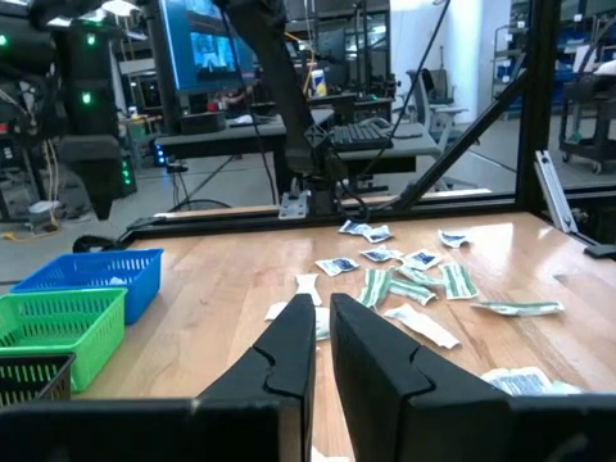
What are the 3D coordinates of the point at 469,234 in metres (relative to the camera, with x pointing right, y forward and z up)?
(0.252, 0.671, -0.005)

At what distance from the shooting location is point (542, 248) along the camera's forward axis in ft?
1.975

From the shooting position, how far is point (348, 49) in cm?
291.7

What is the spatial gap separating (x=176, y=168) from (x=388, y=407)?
1.301m

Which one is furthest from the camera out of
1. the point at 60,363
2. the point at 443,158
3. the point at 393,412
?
the point at 443,158

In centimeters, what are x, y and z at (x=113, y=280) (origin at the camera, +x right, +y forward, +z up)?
(-26.6, 55.0, -6.8)

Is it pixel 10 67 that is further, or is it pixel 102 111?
pixel 102 111

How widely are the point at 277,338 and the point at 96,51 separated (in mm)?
455

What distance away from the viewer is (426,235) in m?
0.679

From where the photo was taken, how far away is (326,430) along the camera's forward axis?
0.313m

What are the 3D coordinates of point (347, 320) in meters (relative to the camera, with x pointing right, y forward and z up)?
(0.008, 0.088, -0.019)

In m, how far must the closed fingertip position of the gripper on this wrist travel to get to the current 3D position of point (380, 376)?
0.044

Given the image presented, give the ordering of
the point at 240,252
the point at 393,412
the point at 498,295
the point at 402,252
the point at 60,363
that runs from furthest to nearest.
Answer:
the point at 240,252, the point at 402,252, the point at 498,295, the point at 60,363, the point at 393,412

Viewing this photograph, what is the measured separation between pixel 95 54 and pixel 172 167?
87.5cm

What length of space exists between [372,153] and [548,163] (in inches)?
16.77

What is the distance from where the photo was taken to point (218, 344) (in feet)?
1.397

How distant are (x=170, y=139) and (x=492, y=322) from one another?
102.3 cm

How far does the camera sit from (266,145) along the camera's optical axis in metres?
1.137

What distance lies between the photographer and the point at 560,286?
1.621 ft

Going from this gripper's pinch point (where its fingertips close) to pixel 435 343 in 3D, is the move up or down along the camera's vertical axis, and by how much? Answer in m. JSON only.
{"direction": "down", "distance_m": 0.087}

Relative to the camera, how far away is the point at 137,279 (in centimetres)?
46.4

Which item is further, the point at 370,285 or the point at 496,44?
the point at 496,44

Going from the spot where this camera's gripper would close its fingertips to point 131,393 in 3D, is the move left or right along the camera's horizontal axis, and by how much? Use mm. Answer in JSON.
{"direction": "left", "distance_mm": 161}

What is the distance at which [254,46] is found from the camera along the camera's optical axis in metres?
0.615

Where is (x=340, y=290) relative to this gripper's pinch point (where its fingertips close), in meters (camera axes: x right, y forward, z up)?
(0.038, 0.415, -0.055)

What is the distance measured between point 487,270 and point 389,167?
1.957ft
